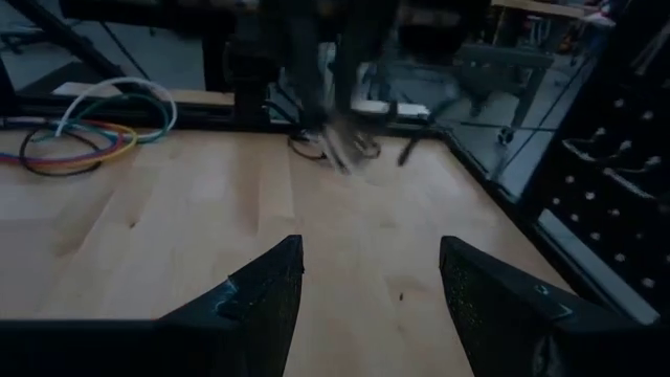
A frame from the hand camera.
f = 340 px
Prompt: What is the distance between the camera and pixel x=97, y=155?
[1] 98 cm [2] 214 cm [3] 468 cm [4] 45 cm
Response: [4] 45 cm

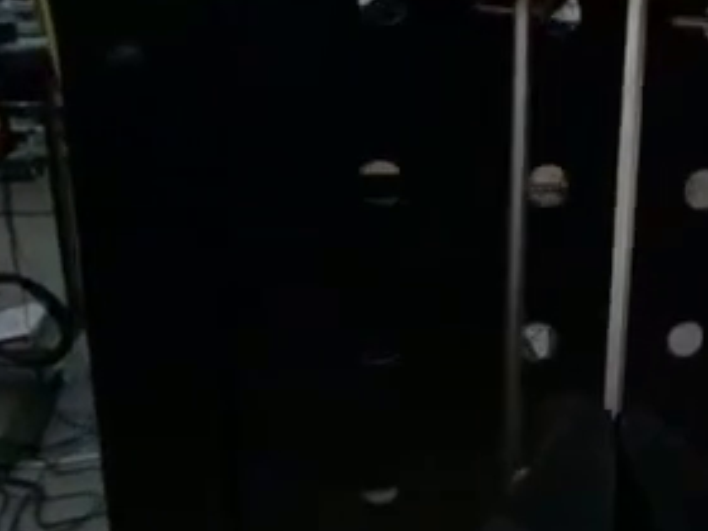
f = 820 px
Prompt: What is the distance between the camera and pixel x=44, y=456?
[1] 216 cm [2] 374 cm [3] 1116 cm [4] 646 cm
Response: [1] 216 cm

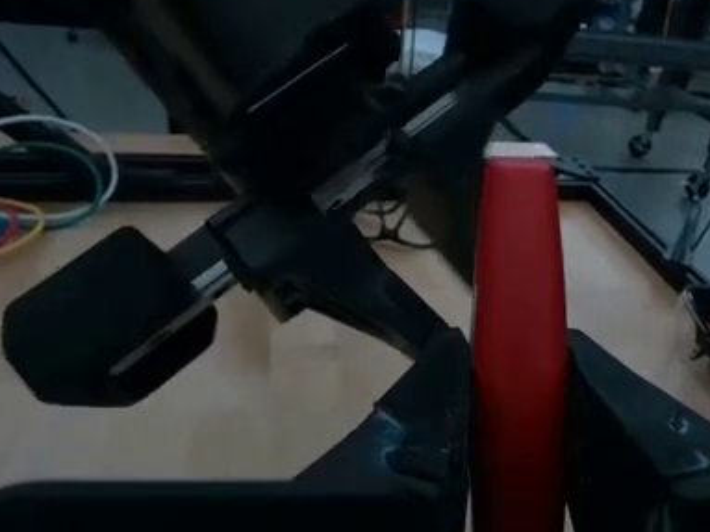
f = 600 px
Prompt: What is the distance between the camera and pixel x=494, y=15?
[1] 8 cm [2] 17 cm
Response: [2] 17 cm

